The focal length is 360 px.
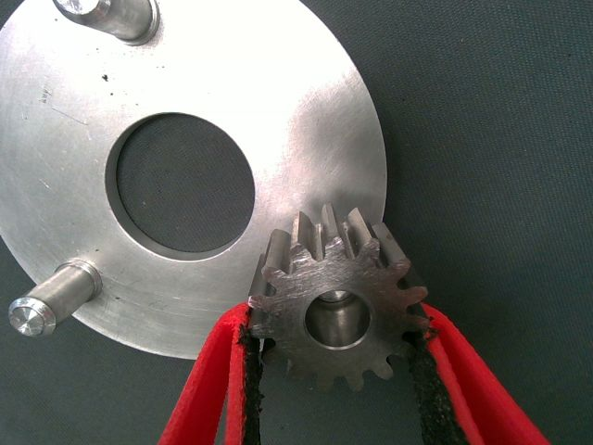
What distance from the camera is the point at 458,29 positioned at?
10.9 cm

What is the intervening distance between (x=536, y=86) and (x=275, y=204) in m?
0.09

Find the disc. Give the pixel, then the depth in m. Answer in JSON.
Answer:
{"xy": [286, 121], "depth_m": 0.112}

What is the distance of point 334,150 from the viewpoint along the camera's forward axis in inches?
4.50

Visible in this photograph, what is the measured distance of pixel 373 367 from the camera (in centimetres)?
8.3

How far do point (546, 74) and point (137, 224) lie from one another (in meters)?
0.15

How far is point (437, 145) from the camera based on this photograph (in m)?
0.12

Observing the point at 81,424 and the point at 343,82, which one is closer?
the point at 343,82

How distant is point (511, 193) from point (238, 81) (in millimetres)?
100

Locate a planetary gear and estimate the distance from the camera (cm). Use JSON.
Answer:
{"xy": [338, 311], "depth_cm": 8.7}

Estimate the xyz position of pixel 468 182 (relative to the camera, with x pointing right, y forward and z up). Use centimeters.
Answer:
(5.9, 12.4, 1.6)

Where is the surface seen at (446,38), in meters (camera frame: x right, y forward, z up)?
(0.046, 0.110, 0.059)

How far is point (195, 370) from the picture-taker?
7.3 cm

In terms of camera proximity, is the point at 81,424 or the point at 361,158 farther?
the point at 81,424

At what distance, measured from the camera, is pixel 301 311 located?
7.8 centimetres

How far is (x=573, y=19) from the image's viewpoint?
10.8 centimetres

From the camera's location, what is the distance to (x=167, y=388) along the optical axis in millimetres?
154

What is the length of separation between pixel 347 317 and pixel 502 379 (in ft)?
0.35

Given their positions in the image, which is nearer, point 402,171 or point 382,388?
point 402,171
